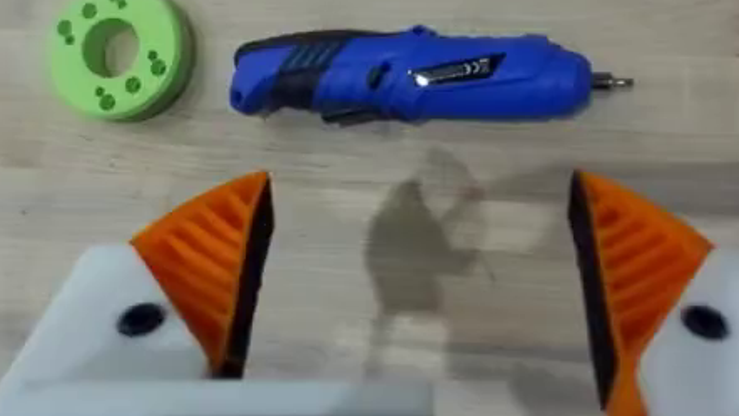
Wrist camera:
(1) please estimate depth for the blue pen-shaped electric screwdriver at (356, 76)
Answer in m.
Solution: About 0.339 m
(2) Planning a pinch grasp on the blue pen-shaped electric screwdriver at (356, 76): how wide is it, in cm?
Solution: About 4.9 cm
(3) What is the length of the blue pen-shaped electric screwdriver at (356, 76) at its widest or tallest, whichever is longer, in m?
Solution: About 0.198 m
